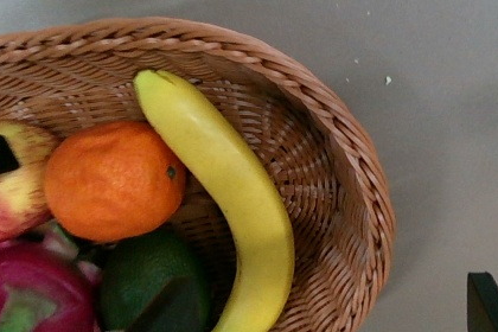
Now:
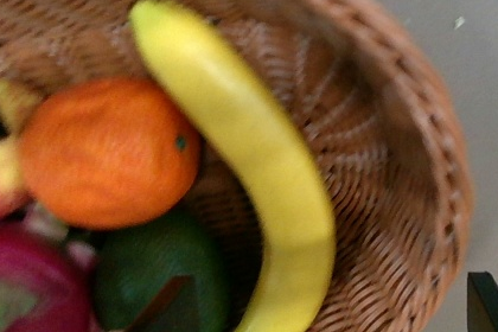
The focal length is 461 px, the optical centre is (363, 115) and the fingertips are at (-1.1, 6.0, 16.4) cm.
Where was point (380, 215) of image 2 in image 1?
[332, 234]
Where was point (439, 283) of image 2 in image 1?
[372, 288]
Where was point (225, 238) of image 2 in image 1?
[207, 255]
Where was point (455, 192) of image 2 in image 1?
[381, 215]
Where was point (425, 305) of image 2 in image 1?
[362, 305]
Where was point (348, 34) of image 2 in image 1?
[298, 98]
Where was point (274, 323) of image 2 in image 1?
[245, 322]
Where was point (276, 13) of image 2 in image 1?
[246, 78]
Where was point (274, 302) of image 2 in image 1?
[245, 305]
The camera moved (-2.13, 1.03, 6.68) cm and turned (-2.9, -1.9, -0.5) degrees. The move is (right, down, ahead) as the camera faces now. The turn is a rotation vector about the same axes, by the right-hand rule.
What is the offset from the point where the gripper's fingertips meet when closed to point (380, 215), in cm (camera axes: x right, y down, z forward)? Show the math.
Same point in image 1: (332, 234)
Lens distortion: small
Without the rotation = (332, 234) rotated by (2.9, 1.9, 0.5) degrees = (347, 209)
Parallax in x = 347 - 380 = -33 px
Pixels from centre = 347 - 363 = -16 px
Depth = (focal length · move right - pixels from centre · move ahead) / parallax = (461 · (-2.13) - (-16) · 6.68) / (-33) = (-981.93 - (-106.88)) / (-33) = -875.05 / (-33) = 26.5 cm
Right of the camera = (x - centre x) · depth / focal length = (380 - 363) · 26.5 / 461 = 1.0 cm
Down from the camera = (y - centre y) · depth / focal length = (215 - 115) · 26.5 / 461 = 5.7 cm
Offset = (right, down, depth) - fingertips = (1.0, 5.7, 26.5) - (-1.1, 6.0, 16.4) = (2.1, -0.3, 10.1) cm
Between the fingers? no
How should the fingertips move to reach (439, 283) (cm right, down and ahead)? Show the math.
Same point in image 1: (372, 288)
Lens distortion: small
Without the rotation = (372, 288) rotated by (2.9, 1.9, 0.5) degrees = (386, 262)
Parallax in x = 386 - 439 = -53 px
Pixels from centre = 386 - 363 = 23 px
Depth = (focal length · move right - pixels from centre · move ahead) / parallax = (461 · (-2.13) - 23 · 6.68) / (-53) = (-981.93 - 153.64) / (-53) = -1135.57 / (-53) = 21.4 cm
Right of the camera = (x - centre x) · depth / focal length = (439 - 363) · 21.4 / 461 = 3.5 cm
Down from the camera = (y - centre y) · depth / focal length = (283 - 115) · 21.4 / 461 = 7.8 cm
Offset = (right, down, depth) - fingertips = (3.5, 7.8, 21.4) - (-1.1, 6.0, 16.4) = (4.6, 1.8, 5.0) cm
Between the fingers? no
